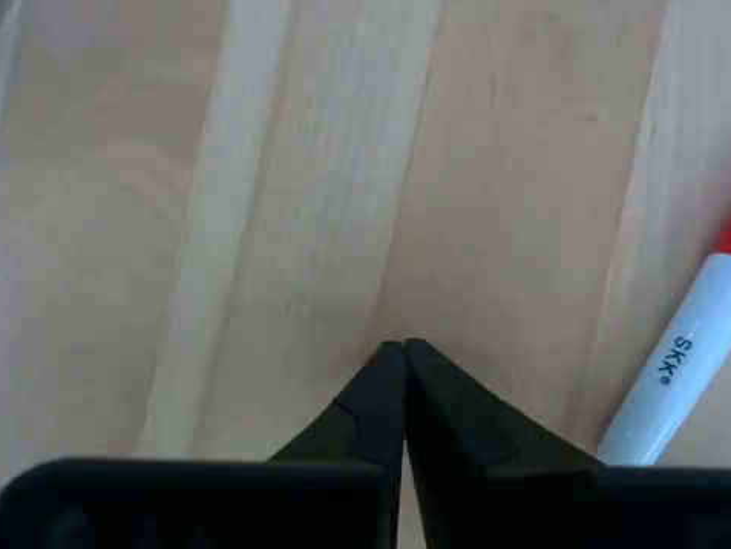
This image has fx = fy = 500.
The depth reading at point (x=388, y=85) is 0.10 metres.
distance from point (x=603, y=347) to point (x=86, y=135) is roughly 0.12 metres
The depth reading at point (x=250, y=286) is 0.10 metres.
